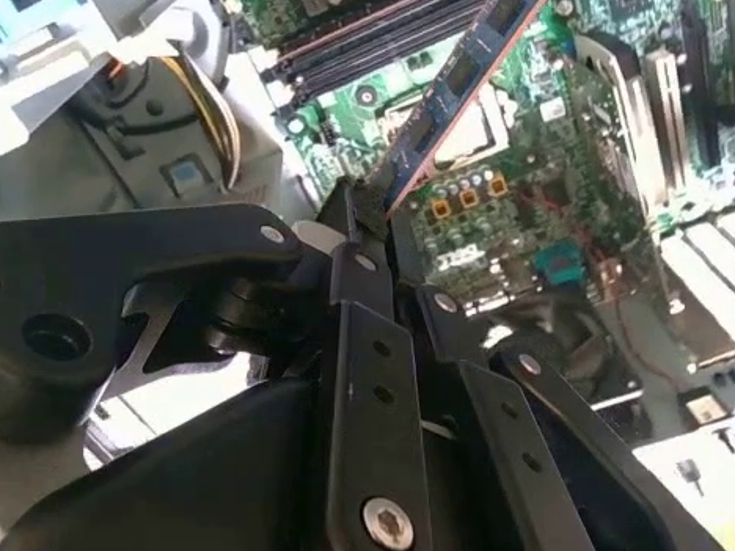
Is the surface at 489,529 located more distant from the camera compared to the ram @ 473,69?

no

Would you say the surface at 343,295 is behind the surface at 525,237, depth-wise, from the camera's view?

no

Work out how far the ram @ 473,69 is from the surface at 559,65. Give it in inches.

8.5 inches

quick q: the surface at 693,110 under 10 inches from the cam?

no

Check: the surface at 519,319 nearer than 6 inches to camera?

no

Compute the norm of the vector from the surface at 519,319 to the surface at 696,124. Give it in inches.

6.1 inches

In three-dimensional space, how far apart are the surface at 343,295 and the surface at 489,529 in inches?

1.8 inches

